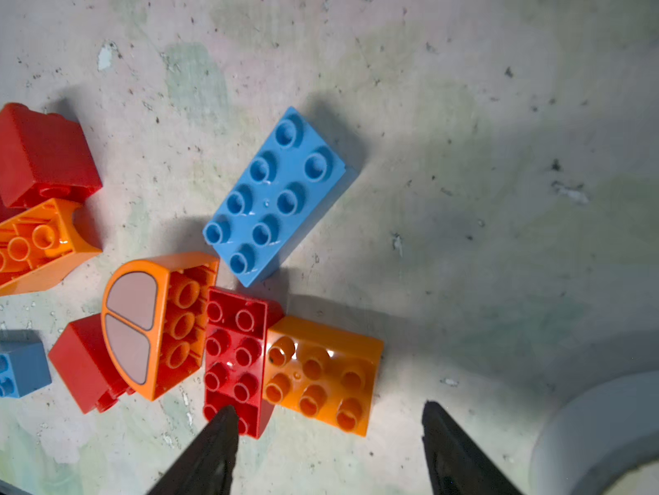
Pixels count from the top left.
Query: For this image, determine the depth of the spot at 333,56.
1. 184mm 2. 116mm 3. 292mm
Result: 2
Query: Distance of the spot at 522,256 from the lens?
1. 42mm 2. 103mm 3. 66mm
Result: 2
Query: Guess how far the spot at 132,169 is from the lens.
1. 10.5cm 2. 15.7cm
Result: 2
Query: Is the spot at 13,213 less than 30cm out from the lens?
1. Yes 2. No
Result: 1
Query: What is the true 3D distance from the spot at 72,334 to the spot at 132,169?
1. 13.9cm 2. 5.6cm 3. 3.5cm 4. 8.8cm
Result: 4
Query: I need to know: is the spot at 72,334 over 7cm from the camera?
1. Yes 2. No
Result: 1
